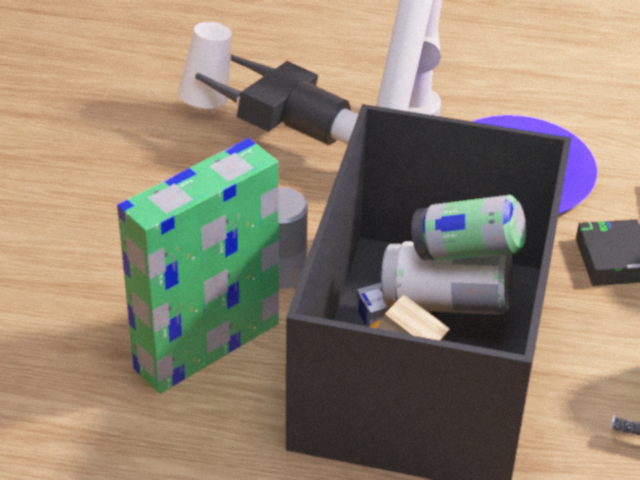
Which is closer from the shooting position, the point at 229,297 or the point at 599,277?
the point at 229,297

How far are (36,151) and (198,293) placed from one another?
1.649 ft

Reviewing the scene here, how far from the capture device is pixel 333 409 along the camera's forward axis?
1641mm

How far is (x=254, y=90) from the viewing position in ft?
6.632

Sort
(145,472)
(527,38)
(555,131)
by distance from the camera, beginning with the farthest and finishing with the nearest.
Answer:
1. (527,38)
2. (555,131)
3. (145,472)

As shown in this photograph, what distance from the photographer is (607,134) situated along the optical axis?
2148 mm

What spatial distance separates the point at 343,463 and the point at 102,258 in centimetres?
45.7

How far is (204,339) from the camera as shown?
1.768 m

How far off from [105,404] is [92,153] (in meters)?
0.470

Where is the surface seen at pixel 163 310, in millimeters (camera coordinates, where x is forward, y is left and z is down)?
(1684, 178, 80)

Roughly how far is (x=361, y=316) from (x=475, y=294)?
17.6 centimetres

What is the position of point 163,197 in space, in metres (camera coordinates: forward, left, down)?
(1.627, 0.172, -0.047)

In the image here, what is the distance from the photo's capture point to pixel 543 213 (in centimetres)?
187.1

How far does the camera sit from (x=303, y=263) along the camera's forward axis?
1888 mm

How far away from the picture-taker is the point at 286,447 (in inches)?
67.13

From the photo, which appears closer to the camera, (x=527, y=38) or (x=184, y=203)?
(x=184, y=203)

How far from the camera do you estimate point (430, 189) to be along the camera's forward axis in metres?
1.888
